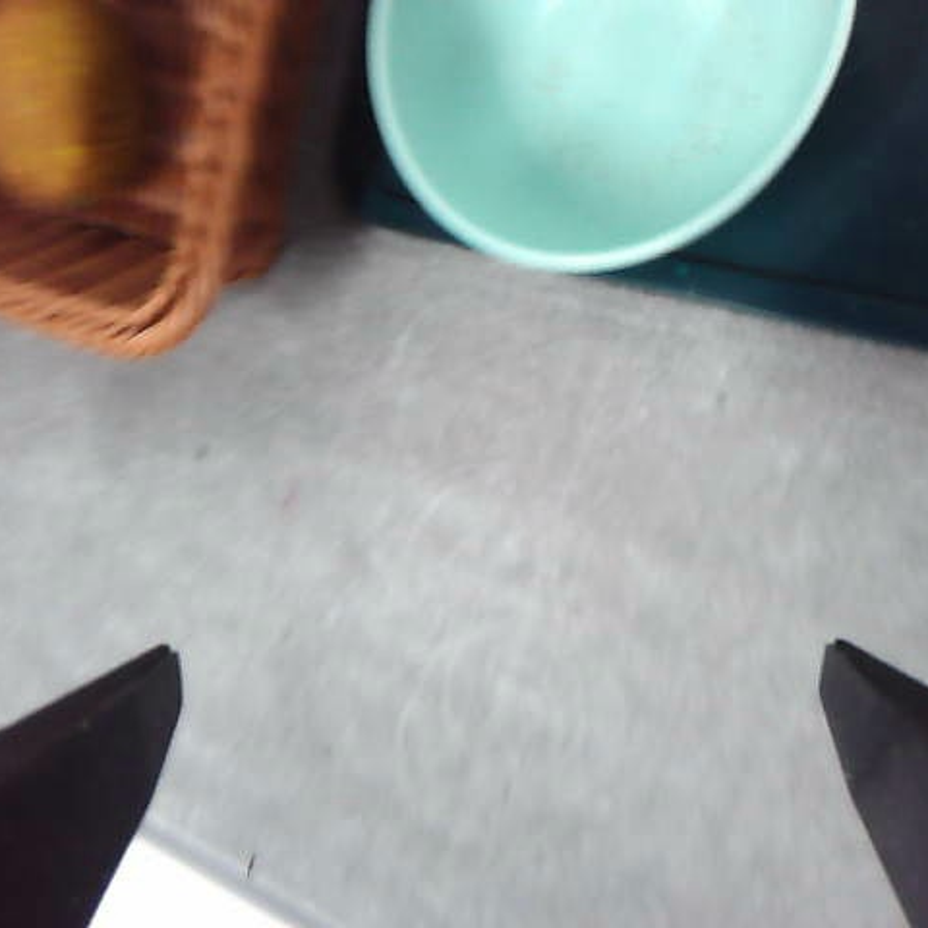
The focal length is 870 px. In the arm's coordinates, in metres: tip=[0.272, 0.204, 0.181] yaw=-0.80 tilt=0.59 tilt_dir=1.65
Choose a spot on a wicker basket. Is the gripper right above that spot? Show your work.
Wicker basket: at (118, 279)
Spot straight below the gripper: (733, 561)
Gap right in the image ≈ -0.191 m
Gap up in the image ≈ 0.088 m
Image right, in the arm's axes = (cos(yaw), sin(yaw)) = (cos(-0.80), sin(-0.80)) = (0.697, -0.717)
Image up, in the arm's axes = (-sin(yaw), cos(yaw)) = (0.717, 0.697)
Move = gap right * image right + gap up * image up = -0.191 * (0.697, -0.717) + 0.088 * (0.717, 0.697) = (-0.070, 0.198) m
Target = tip + move = (0.272, 0.204) + (-0.070, 0.198) = (0.202, 0.402) m
Distance to move = sqrt((-0.070)^2 + 0.198^2) = 0.210 m
Lined up (within 0.02 m)? 0.210 >= 0.02, so no
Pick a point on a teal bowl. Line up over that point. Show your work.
Teal bowl: at (573, 134)
Spot straight below the gripper: (733, 561)
Gap right in the image ≈ -0.044 m
Gap up in the image ≈ 0.126 m
Image right, in the arm's axes = (cos(yaw), sin(yaw)) = (cos(-0.80), sin(-0.80)) = (0.697, -0.717)
Image up, in the arm's axes = (-sin(yaw), cos(yaw)) = (0.717, 0.697)
Move = gap right * image right + gap up * image up = -0.044 * (0.697, -0.717) + 0.126 * (0.717, 0.697) = (0.060, 0.119) m
Target = tip + move = (0.272, 0.204) + (0.060, 0.119) = (0.332, 0.323) m
Distance to move = sqrt(0.060^2 + 0.119^2) = 0.133 m
Lined up before moving (within 0.02 m)? 0.133 >= 0.02, so no
